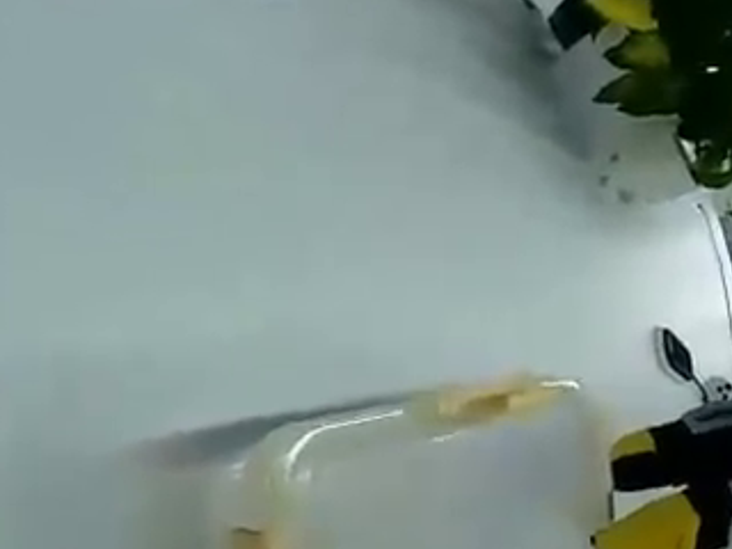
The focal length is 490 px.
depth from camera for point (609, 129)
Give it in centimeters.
44.1
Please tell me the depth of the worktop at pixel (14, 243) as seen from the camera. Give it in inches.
5.7
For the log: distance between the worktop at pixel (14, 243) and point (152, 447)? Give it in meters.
0.094
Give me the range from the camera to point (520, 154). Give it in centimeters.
39.0
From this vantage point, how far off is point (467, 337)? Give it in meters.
0.271
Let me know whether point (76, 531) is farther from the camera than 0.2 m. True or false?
false
